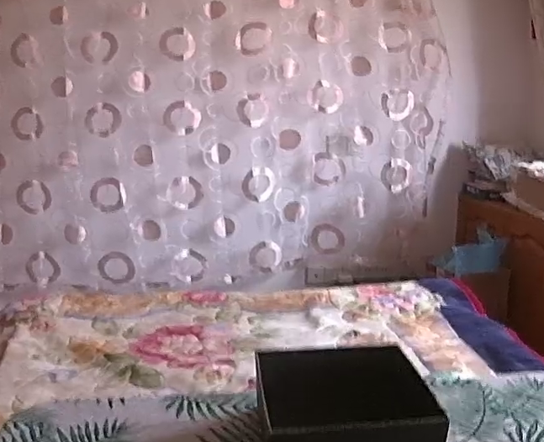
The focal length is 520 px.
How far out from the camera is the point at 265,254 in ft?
7.532

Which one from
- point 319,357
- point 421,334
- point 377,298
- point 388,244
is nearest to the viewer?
point 319,357

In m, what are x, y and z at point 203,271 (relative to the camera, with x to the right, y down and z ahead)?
(-0.298, 0.220, 2.257)

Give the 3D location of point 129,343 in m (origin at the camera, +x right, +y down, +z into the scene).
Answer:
(-0.366, 0.302, 1.257)

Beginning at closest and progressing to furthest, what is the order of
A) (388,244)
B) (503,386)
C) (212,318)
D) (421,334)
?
1. (503,386)
2. (421,334)
3. (212,318)
4. (388,244)

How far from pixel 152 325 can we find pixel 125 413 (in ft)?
3.129

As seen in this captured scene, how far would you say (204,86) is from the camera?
2132mm

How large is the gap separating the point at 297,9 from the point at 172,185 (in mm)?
939

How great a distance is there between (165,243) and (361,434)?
1964mm

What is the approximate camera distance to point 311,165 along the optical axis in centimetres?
226.4

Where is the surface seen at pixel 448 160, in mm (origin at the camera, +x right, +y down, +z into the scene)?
(826, -318, 2366)

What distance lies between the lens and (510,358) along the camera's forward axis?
3.732 feet

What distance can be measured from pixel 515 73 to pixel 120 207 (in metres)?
1.985

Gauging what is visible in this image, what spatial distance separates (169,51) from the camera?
207.8 centimetres

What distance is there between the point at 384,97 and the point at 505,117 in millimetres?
656

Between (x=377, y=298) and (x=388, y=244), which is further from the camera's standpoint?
(x=388, y=244)

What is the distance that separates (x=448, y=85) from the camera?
2300 millimetres

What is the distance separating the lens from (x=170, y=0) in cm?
204.1

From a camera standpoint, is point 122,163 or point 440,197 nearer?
point 122,163

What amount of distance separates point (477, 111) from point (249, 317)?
1627mm

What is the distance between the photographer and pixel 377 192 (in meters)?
2.315

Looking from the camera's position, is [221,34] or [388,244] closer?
[221,34]

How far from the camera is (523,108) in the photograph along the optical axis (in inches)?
92.70
